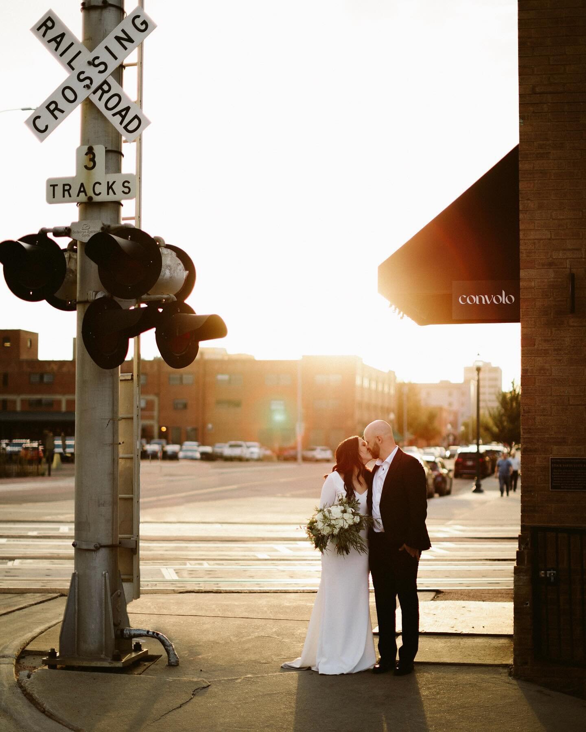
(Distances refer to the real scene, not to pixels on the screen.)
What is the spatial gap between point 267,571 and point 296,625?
4417 millimetres

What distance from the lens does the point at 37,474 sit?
43.6 m

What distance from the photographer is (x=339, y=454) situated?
23.3 feet

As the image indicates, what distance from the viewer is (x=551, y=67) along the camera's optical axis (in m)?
7.12

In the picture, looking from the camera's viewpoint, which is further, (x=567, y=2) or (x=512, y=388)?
(x=512, y=388)

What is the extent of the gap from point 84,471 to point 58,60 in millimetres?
3132

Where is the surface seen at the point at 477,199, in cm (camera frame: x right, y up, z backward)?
(191, 173, -891)

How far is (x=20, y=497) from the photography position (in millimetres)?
29203

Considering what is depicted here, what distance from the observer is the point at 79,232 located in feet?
22.2

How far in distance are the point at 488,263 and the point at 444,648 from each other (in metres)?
3.84

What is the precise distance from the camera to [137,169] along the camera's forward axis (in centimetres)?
798

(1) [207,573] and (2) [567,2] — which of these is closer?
(2) [567,2]

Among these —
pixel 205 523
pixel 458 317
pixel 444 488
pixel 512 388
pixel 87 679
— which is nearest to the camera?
pixel 87 679

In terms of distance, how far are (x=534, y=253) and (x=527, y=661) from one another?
3188mm

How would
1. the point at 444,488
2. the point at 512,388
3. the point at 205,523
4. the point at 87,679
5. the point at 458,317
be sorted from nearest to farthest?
1. the point at 87,679
2. the point at 458,317
3. the point at 205,523
4. the point at 444,488
5. the point at 512,388

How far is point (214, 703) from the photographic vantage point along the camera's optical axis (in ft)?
19.1

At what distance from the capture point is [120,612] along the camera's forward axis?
22.1 ft

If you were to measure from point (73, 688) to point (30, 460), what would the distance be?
140ft

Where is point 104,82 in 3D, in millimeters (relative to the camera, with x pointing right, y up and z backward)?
(-1446, 2172, -6590)

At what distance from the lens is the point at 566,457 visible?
268 inches

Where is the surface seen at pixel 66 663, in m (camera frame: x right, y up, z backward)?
(-1.72, -2.26, -6.52)

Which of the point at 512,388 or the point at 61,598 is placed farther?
the point at 512,388

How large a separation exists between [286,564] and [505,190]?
7.27m
